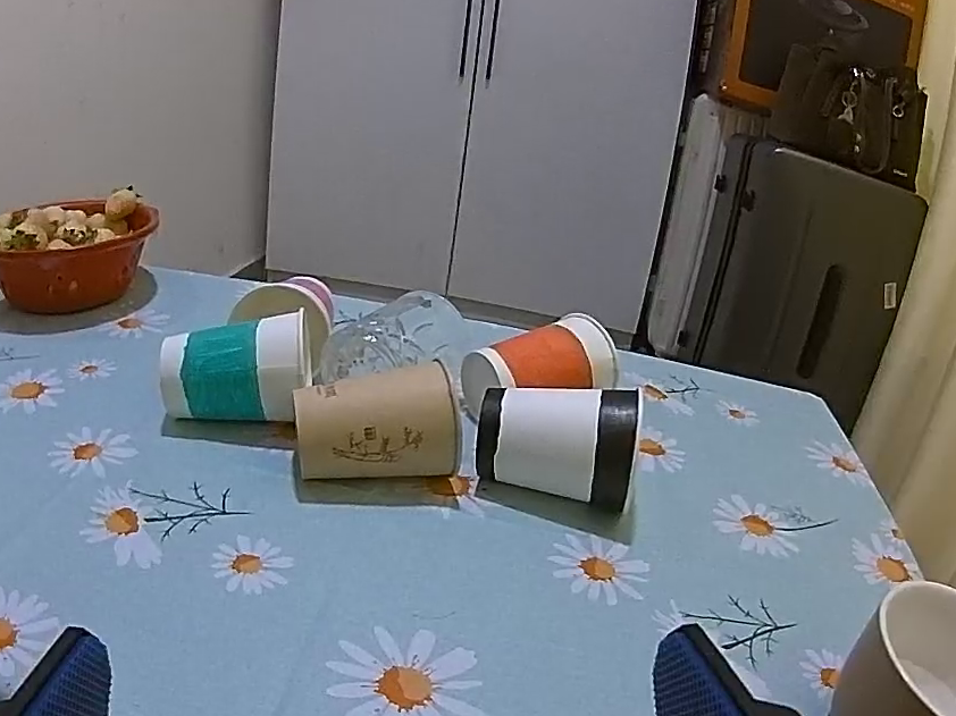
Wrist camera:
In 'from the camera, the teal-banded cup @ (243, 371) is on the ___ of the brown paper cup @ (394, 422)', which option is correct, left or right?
left
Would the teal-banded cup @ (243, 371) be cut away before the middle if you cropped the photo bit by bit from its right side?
no
